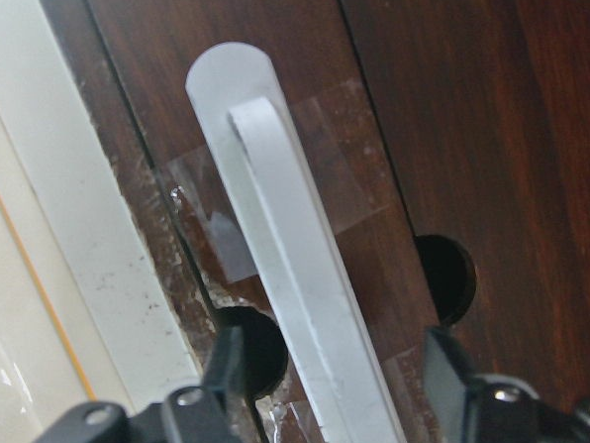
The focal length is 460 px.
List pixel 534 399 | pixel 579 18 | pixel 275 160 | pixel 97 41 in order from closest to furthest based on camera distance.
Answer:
pixel 534 399 < pixel 275 160 < pixel 97 41 < pixel 579 18

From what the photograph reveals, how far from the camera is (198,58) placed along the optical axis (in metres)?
0.153

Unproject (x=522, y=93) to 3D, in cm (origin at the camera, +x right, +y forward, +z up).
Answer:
(8.5, 17.3, 4.8)

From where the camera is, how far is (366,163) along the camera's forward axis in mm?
169

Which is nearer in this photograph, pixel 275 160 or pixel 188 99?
pixel 275 160

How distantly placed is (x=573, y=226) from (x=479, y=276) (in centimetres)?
4.3

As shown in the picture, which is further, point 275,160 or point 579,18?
point 579,18

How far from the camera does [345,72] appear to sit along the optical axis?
6.46 inches

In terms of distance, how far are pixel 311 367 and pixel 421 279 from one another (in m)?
0.053

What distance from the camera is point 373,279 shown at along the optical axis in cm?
17.5

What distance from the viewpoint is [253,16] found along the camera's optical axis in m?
0.158

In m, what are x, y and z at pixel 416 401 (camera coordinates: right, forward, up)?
(0.048, 0.183, -0.072)

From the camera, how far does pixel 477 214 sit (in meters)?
0.177

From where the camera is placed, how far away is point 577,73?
175mm

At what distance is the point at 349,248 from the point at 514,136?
0.248 ft

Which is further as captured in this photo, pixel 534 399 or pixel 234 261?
pixel 234 261

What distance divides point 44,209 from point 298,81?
99 mm

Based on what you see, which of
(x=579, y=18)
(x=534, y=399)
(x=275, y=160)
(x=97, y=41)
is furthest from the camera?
(x=579, y=18)

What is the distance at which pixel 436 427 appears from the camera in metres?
0.185

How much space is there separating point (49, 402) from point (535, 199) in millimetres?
198

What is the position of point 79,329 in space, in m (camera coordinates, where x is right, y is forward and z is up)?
(-0.078, 0.168, -0.039)

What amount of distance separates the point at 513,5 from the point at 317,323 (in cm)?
13.5

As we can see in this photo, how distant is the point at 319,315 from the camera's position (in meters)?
0.137
